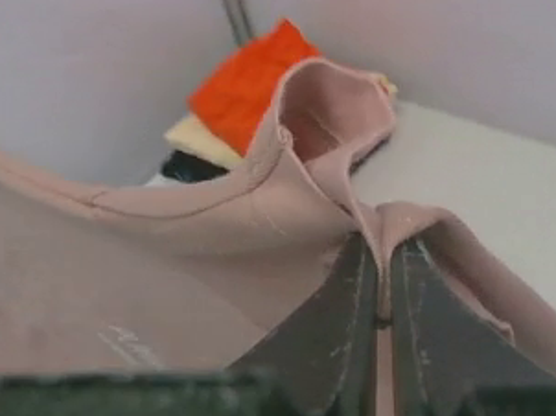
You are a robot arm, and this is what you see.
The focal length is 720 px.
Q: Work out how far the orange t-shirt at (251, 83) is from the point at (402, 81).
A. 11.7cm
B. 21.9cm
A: B. 21.9cm
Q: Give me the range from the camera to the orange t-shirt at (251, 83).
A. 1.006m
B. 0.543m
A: A. 1.006m
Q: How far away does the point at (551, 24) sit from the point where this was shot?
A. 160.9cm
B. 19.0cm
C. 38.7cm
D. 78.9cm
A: D. 78.9cm
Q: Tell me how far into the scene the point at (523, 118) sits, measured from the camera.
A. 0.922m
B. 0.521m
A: A. 0.922m
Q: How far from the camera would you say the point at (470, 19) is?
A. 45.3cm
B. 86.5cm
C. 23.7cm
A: B. 86.5cm
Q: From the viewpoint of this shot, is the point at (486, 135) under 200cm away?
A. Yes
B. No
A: A. Yes
